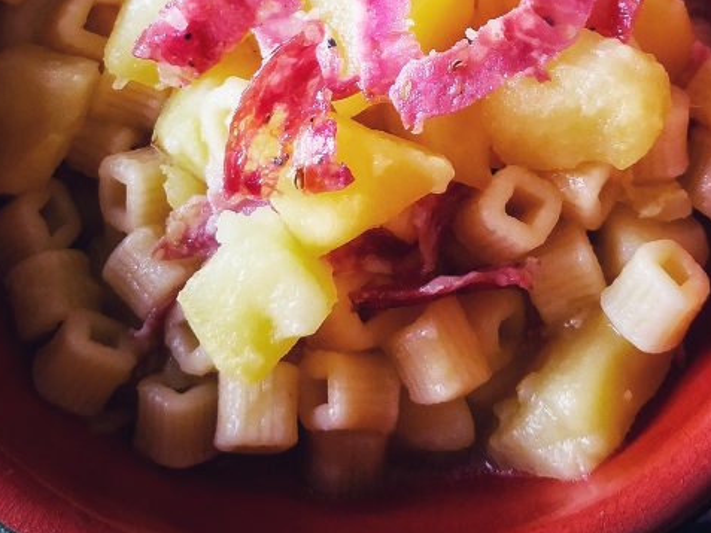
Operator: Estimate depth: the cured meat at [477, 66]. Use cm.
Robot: 28.2 centimeters
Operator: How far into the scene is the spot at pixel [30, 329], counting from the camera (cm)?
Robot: 29.9 centimeters
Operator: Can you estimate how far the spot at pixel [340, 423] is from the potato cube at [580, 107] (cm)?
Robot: 5.3 centimeters
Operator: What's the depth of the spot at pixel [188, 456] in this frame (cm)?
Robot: 29.0 centimeters
